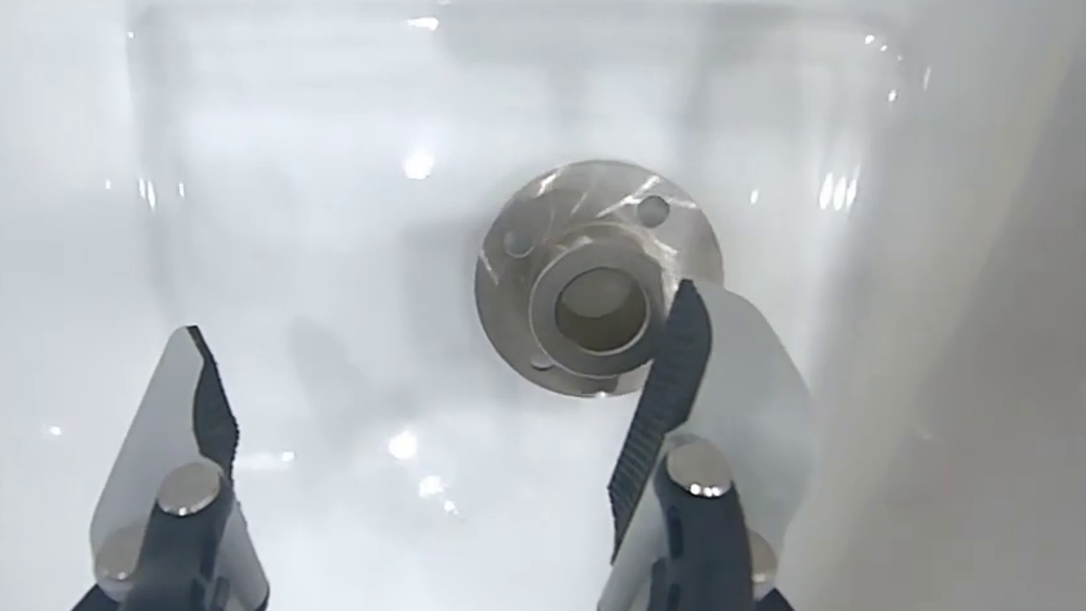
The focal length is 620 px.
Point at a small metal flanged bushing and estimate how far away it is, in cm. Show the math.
Location: (584, 261)
Edges: (514, 370), (664, 177)
Apparent span = √((664 - 514)² + (370 - 177)²) = 244 px
True span ≈ 6.1 cm
Distance from the camera = focal length · true span / apparent span = 620 · 6.1 / 244 = 15.5 cm
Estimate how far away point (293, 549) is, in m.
0.208
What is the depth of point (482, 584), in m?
0.200
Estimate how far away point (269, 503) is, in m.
0.202
